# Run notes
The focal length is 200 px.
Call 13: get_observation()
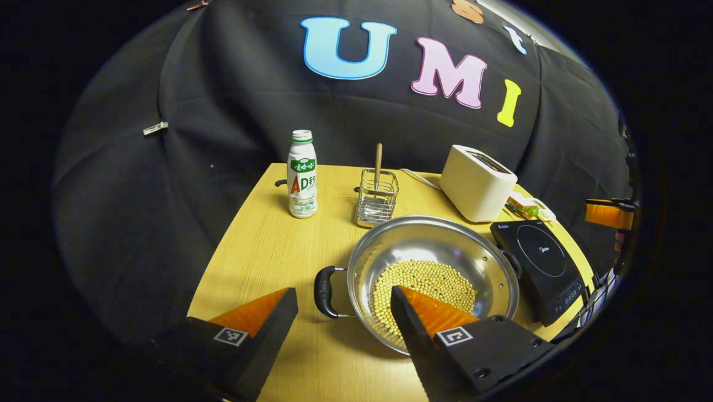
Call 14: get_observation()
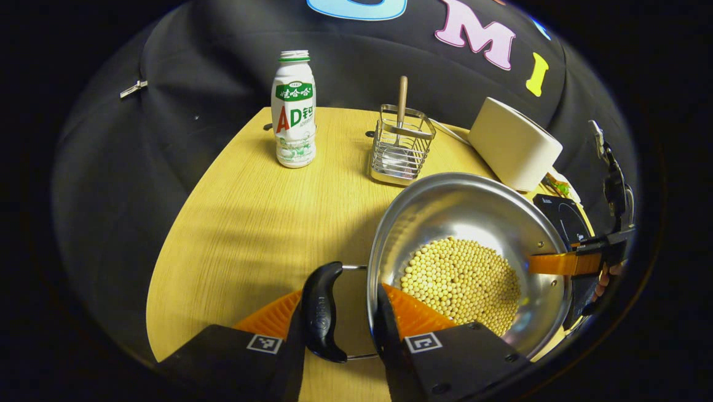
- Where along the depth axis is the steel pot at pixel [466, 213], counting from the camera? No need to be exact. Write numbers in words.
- Two hundred twenty-three millimetres.
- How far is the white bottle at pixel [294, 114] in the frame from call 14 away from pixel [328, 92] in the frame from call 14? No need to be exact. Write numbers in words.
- Three hundred sixty-seven millimetres.
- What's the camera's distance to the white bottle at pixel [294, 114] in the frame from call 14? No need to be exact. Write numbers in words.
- Two hundred twenty millimetres.
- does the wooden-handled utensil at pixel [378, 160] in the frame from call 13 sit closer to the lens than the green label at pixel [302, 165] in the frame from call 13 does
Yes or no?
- No.
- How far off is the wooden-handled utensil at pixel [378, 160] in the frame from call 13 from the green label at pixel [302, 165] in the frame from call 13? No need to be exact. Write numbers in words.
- One hundred seventy-eight millimetres.
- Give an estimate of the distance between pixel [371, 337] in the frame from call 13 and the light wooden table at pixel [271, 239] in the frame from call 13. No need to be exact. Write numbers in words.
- Two hundred sixty-two millimetres.
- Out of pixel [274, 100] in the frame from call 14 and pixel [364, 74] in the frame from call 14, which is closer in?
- Pixel [274, 100] in the frame from call 14.
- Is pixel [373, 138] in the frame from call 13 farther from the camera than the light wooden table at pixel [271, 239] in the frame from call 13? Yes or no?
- Yes.
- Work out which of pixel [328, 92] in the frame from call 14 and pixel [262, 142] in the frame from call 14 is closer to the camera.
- Pixel [262, 142] in the frame from call 14.
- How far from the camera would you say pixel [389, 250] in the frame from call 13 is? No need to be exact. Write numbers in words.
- Three hundred sixteen millimetres.
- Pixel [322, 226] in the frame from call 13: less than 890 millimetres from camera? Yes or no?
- Yes.
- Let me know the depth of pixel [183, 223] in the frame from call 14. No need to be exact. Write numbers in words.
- One hundred eighty millimetres.
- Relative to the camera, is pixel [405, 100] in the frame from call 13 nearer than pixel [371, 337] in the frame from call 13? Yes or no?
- No.
